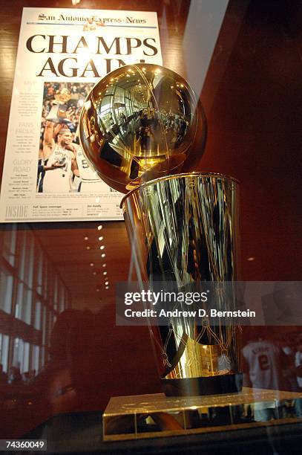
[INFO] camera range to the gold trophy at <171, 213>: 0.880 meters
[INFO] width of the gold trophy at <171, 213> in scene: 0.202 meters
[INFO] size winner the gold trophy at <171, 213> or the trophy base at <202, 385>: the gold trophy
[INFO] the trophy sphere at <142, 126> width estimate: 0.245 meters
